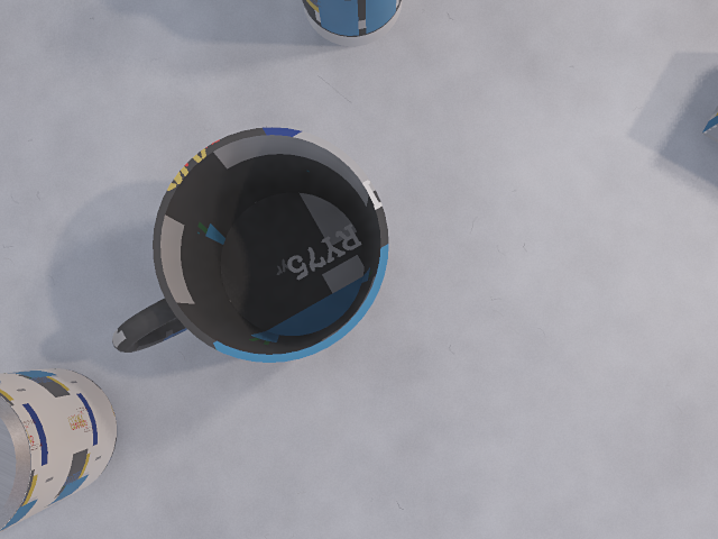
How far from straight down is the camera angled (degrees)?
About 5 degrees.
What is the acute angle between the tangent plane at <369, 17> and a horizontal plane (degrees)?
About 90 degrees.
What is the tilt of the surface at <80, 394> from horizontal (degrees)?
About 90 degrees.
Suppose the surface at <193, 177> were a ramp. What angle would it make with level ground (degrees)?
About 88 degrees.
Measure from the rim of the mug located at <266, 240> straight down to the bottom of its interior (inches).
About 3.8 inches.
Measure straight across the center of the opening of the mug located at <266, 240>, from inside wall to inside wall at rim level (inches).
About 3.6 inches.
